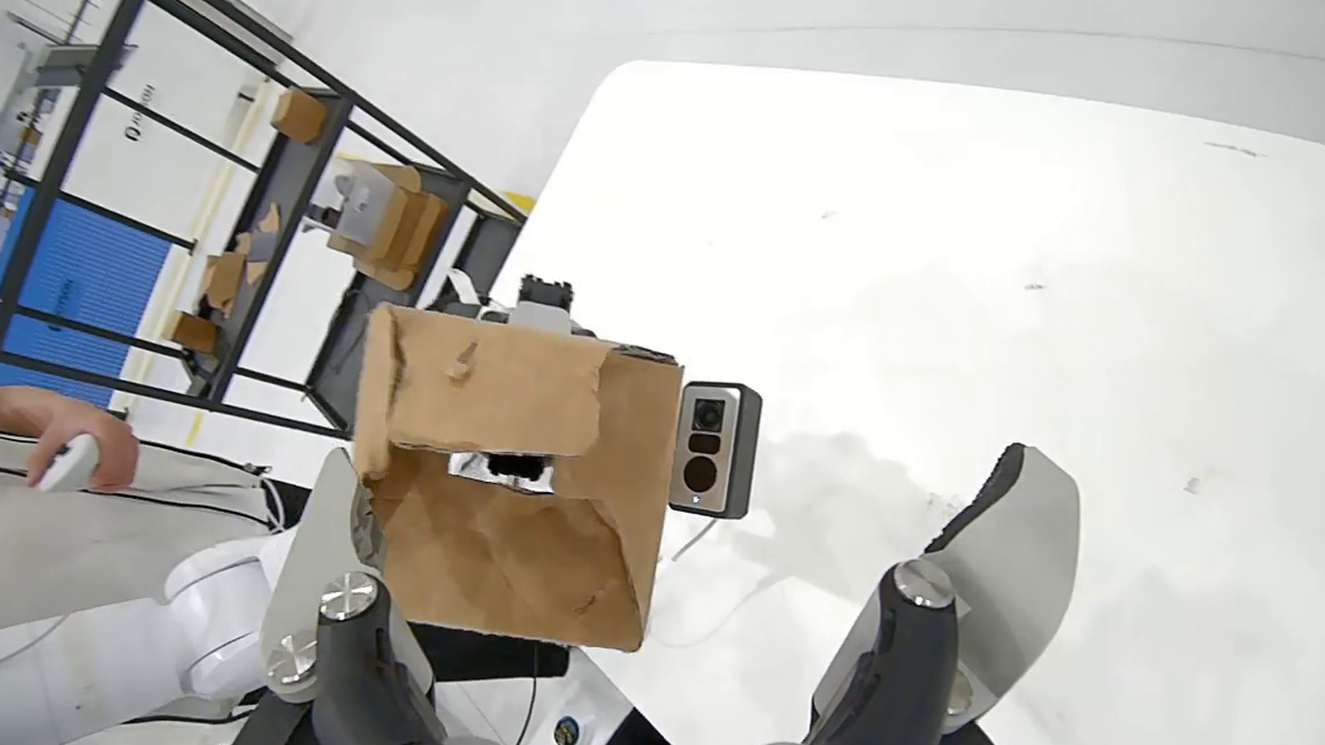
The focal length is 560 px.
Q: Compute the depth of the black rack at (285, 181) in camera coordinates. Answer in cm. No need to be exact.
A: 132cm
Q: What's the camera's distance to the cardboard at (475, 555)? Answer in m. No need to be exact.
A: 0.15m
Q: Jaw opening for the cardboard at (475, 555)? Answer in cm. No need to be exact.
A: 8cm
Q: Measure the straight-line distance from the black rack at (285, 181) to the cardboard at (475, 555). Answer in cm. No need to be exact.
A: 155cm
